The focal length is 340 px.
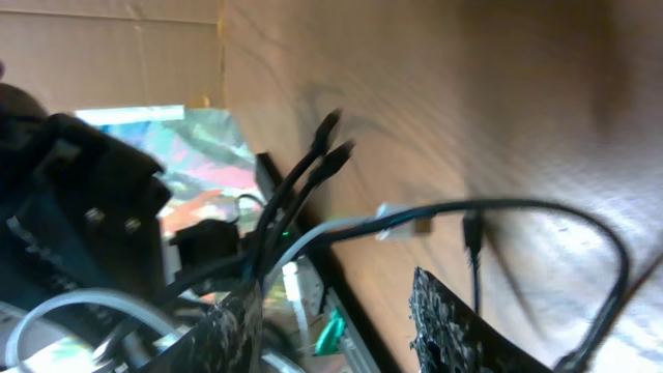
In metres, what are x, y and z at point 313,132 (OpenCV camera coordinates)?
(-0.019, -0.066, 0.420)

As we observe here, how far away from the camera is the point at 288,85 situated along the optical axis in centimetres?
47.4

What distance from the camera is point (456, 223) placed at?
0.765 feet

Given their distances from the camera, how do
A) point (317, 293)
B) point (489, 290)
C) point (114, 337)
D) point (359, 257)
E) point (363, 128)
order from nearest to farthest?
point (114, 337) → point (489, 290) → point (363, 128) → point (359, 257) → point (317, 293)

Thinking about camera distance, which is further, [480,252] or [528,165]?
[480,252]

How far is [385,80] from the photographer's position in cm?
27.9

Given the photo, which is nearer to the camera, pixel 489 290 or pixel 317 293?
pixel 489 290

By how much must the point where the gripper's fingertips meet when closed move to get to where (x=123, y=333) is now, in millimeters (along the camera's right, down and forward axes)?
(-85, 27, 44)

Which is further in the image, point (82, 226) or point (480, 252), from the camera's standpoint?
point (480, 252)

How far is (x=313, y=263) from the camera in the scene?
0.418m

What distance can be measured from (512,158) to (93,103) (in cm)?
89.2

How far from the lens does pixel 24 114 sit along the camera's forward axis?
18.5 cm

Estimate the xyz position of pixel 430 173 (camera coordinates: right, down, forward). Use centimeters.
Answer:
(7.5, -0.9, 24.9)

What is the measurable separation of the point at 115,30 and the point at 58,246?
2.504 feet

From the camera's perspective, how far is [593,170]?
0.154 m

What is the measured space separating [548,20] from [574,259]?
11.9 cm

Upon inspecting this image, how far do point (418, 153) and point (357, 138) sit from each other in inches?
3.38

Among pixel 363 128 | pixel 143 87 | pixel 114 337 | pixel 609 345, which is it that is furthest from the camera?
pixel 143 87

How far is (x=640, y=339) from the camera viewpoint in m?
0.147

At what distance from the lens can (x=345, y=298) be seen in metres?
0.386

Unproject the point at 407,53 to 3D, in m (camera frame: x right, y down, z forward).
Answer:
(0.059, -0.099, 0.252)

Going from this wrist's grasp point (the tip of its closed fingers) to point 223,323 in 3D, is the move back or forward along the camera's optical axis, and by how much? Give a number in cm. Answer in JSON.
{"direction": "back", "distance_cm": 2.1}

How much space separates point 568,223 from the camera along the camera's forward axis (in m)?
0.167

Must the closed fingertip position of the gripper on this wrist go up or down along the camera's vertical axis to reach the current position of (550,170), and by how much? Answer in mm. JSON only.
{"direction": "up", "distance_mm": 42}

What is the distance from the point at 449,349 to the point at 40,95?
95.3 cm

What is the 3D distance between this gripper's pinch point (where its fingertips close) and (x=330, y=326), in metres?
0.319

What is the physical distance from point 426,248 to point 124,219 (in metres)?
0.207
